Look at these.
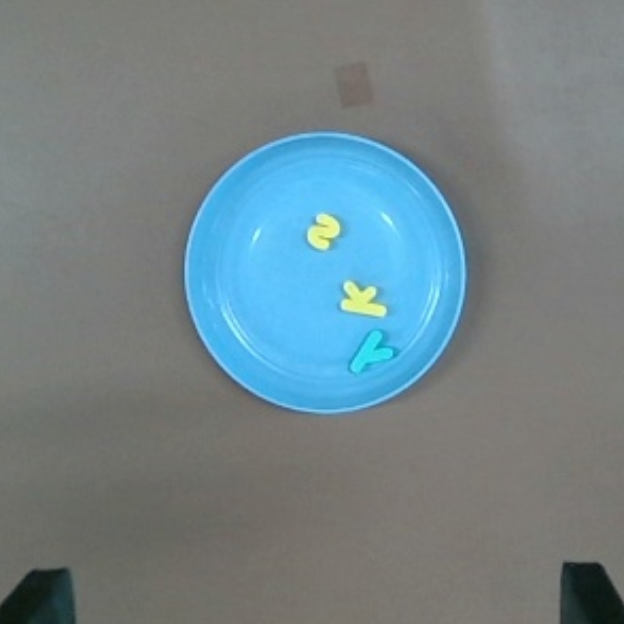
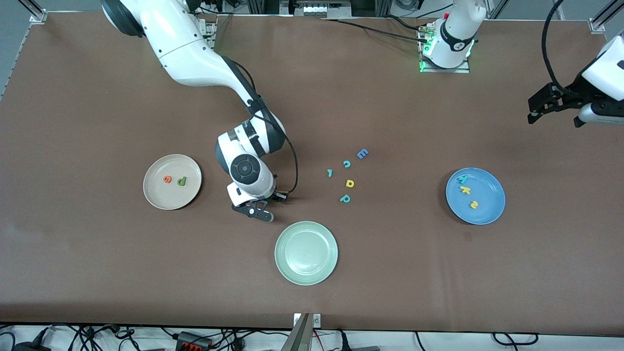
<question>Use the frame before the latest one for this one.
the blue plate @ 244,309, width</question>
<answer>0.198 meters</answer>
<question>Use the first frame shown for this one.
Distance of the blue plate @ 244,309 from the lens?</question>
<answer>0.597 meters</answer>
